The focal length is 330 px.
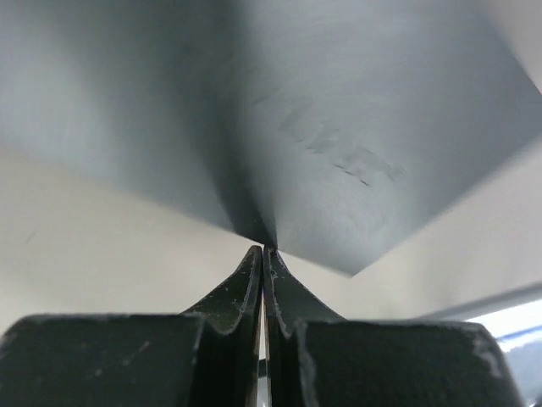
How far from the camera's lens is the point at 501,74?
12.3 centimetres

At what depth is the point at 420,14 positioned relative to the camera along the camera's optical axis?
10.4 centimetres

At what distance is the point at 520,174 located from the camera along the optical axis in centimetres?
16.4

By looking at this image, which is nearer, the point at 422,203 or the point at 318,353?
the point at 318,353

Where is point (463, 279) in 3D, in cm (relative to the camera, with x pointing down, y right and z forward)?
(5.2, 13.7, 23.4)

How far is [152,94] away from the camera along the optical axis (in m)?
0.11

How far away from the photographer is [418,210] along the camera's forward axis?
172 millimetres

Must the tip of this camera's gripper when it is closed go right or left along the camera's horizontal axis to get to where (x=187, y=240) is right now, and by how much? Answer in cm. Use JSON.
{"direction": "left", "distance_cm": 3.7}

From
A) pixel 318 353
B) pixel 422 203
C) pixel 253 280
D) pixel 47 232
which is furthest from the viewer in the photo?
pixel 422 203

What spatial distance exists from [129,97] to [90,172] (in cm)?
3.7

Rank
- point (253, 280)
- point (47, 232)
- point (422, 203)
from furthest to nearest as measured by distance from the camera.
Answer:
point (422, 203)
point (47, 232)
point (253, 280)

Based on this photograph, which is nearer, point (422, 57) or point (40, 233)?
point (422, 57)

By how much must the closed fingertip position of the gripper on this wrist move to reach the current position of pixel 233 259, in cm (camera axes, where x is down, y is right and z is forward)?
(0.8, -1.6, 2.7)

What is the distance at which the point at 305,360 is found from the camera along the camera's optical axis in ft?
0.10

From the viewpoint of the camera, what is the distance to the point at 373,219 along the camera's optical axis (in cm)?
17.1

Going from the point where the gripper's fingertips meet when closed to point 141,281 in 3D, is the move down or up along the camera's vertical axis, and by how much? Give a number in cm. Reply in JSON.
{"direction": "down", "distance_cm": 2.0}

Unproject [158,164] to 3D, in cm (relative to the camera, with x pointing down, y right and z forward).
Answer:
(-1.6, -4.3, 12.8)

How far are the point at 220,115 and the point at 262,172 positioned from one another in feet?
0.10

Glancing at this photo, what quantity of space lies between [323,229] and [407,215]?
45 mm

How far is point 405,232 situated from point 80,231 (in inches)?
6.44

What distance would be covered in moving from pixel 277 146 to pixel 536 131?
117 mm

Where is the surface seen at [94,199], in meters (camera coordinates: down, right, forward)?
(-0.003, -0.073, 0.135)

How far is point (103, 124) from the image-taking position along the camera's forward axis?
113 millimetres

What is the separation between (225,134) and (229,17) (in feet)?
0.13

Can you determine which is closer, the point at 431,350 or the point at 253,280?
the point at 431,350

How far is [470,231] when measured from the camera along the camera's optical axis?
0.631 ft

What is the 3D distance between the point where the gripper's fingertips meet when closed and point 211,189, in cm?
3.6
